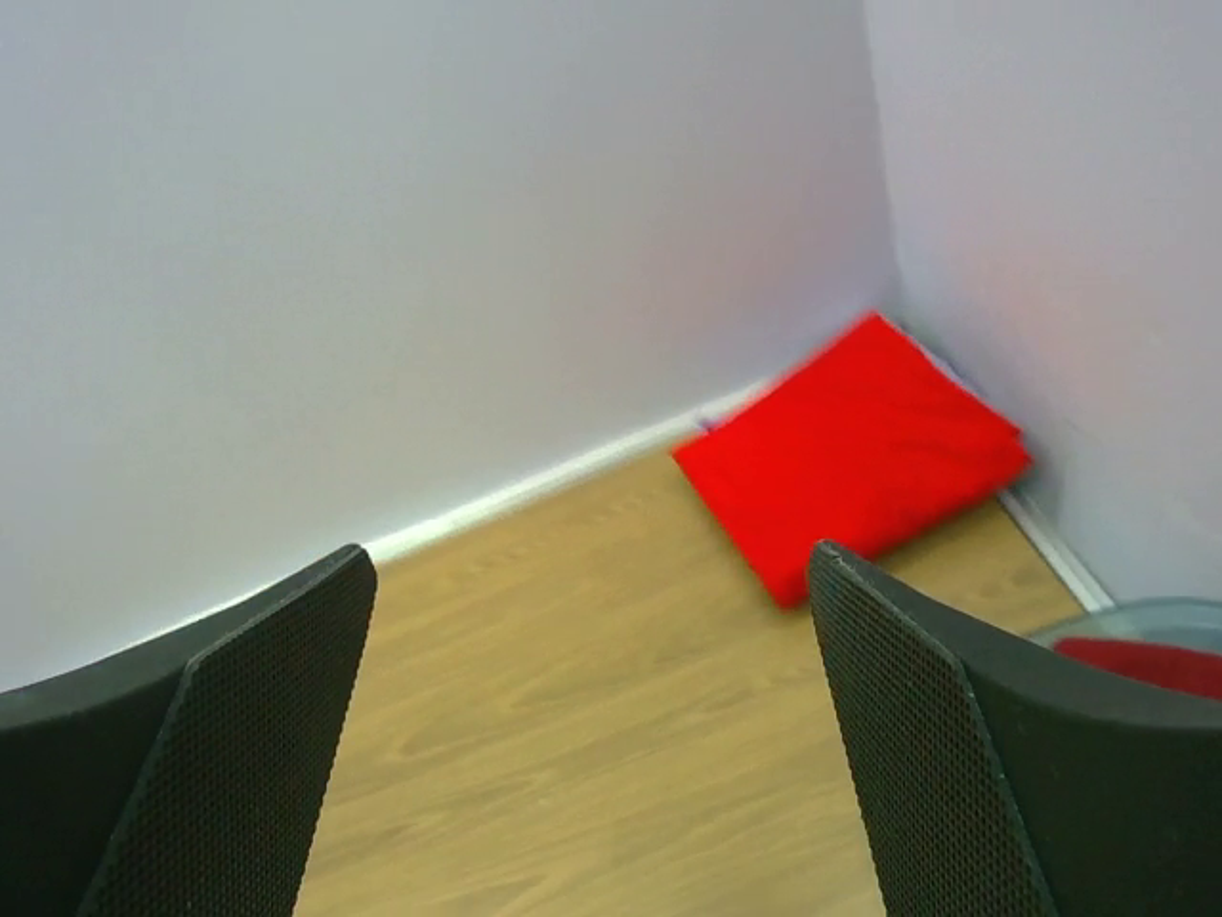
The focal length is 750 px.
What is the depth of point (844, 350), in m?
0.677
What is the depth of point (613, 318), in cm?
73.0
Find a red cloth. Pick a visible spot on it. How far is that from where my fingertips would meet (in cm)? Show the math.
Where the fingertips would meet: at (585, 562), depth ≈ 14.9 cm
Red cloth: at (867, 447), depth ≈ 61.6 cm
Ahead = object depth - fingertip depth = 61.6 - 14.9 = 46.7 cm
Right of the fingertips ≈ 21.3 cm
Down from the fingertips ≈ -3.2 cm
Straight-line distance = √(ahead² + right² + down²) = √(46.7² + 21.3² + (-3.2)²) = 51.4 cm
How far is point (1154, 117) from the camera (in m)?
0.361
